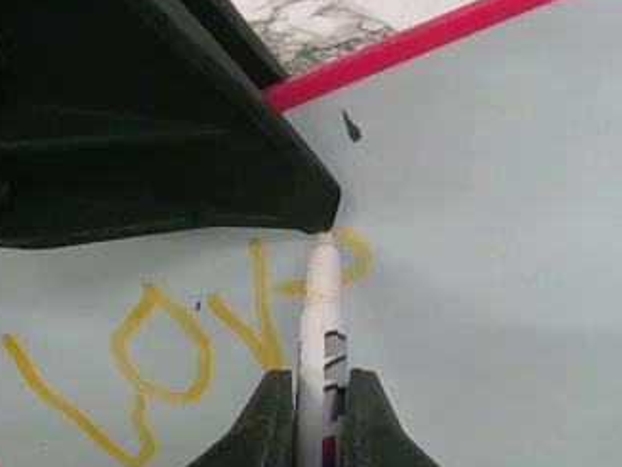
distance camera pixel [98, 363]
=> Approximately 20.8 cm.
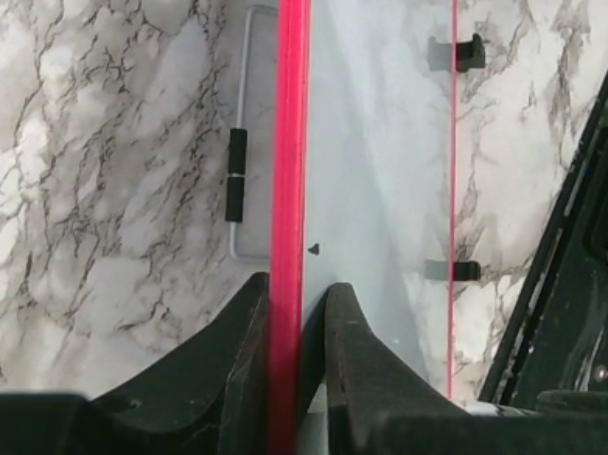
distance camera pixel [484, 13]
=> Approximately 45.1 cm.
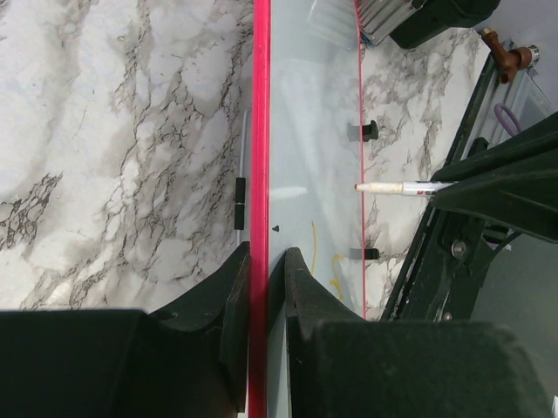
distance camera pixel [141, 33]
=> Approximately 32.6 cm.
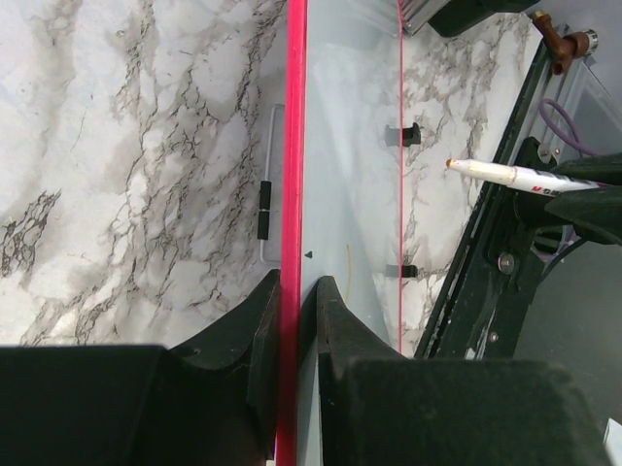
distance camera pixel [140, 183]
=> Approximately 31.2 cm.
